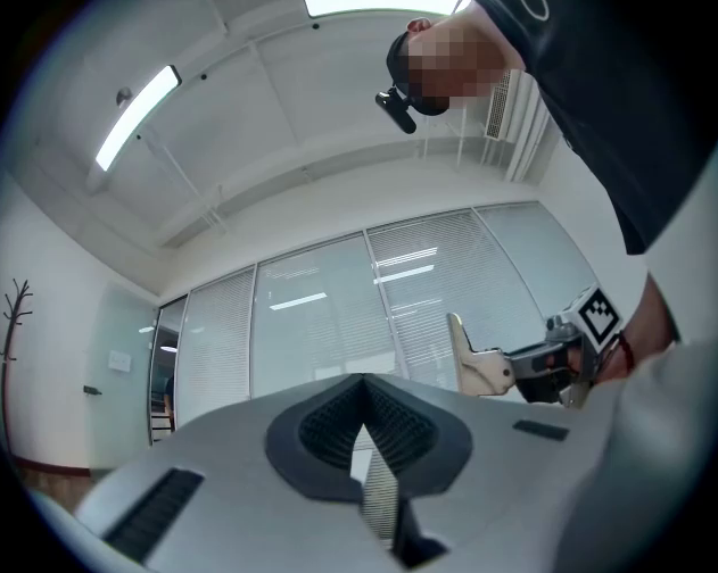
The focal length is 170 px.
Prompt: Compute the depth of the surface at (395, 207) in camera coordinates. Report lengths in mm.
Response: 1533 mm

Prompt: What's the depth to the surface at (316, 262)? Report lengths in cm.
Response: 141.3 cm

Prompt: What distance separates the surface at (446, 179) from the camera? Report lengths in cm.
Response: 164.8 cm

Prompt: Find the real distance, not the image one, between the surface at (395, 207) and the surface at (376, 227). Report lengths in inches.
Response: 12.6 in

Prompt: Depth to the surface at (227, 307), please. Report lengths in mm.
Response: 1384 mm

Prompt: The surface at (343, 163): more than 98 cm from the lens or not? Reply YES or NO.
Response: YES

